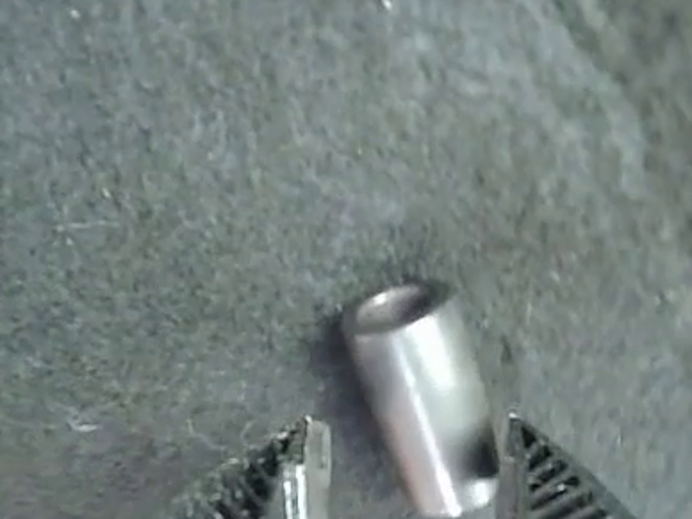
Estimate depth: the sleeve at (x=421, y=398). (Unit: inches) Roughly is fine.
Approximately 5in.
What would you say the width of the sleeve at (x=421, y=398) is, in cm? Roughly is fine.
About 2cm, judging by the image.
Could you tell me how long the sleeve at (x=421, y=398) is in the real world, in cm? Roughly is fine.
Somewhere around 4cm.
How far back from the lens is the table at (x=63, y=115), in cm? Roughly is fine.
Approximately 12cm.
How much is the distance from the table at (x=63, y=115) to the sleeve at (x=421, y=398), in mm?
Somewhere around 68mm.
